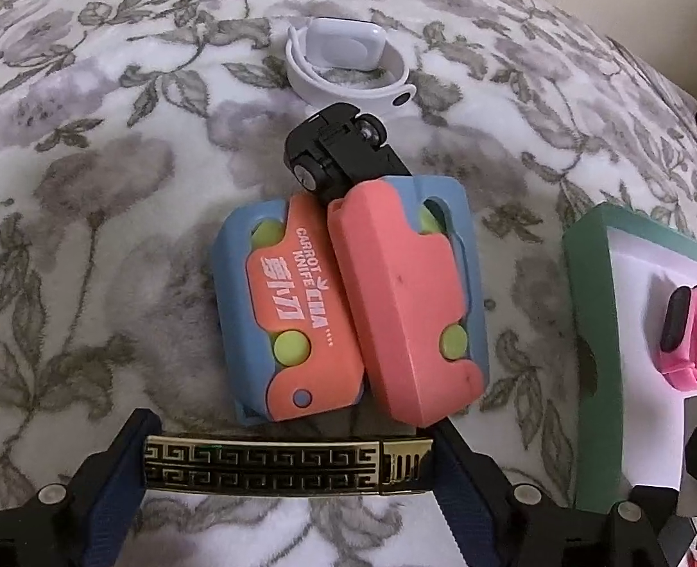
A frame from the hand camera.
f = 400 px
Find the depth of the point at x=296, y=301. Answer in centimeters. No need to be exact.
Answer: I'd say 11 centimeters.
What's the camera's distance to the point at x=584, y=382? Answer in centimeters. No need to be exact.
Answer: Close to 14 centimeters.
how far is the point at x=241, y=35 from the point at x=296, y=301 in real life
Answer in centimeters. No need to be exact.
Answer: roughly 16 centimeters
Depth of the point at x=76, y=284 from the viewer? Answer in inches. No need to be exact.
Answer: The depth is 5 inches.
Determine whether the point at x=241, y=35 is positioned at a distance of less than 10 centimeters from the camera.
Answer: no
